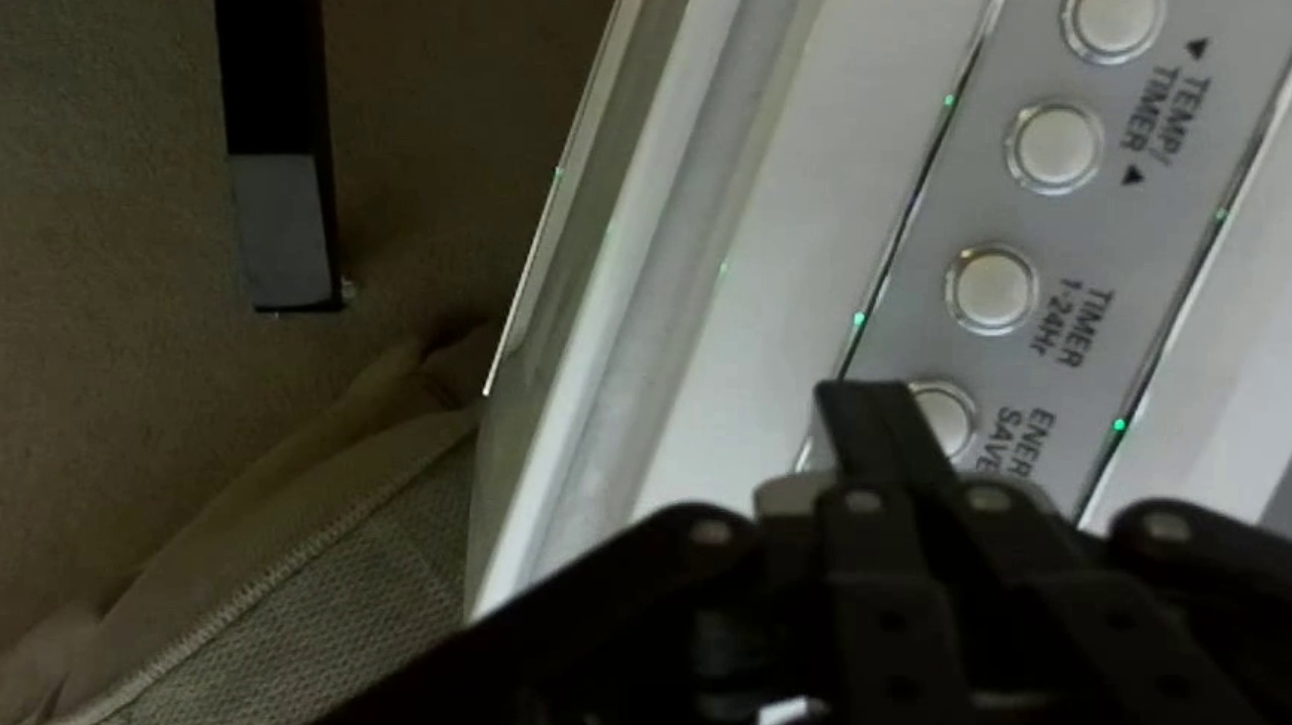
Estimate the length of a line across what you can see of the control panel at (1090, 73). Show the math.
Actual span: about 4.7 cm
Endpoints: (981, 26), (1257, 147)
Span in the image = sqrt((1257 - 981)^2 + (147 - 26)^2) = 301 px
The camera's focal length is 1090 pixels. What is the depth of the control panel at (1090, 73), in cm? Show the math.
Distance from the camera = focal length * actual span / span in the image = 1090 * 4.7 / 301 = 17.0 cm
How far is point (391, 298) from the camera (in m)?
1.058
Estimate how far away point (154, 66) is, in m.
1.020
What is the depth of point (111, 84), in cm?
102.4
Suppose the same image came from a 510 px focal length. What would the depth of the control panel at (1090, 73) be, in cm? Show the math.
Distance from the camera = focal length * actual span / span in the image = 510 * 4.7 / 301 = 8.0 cm
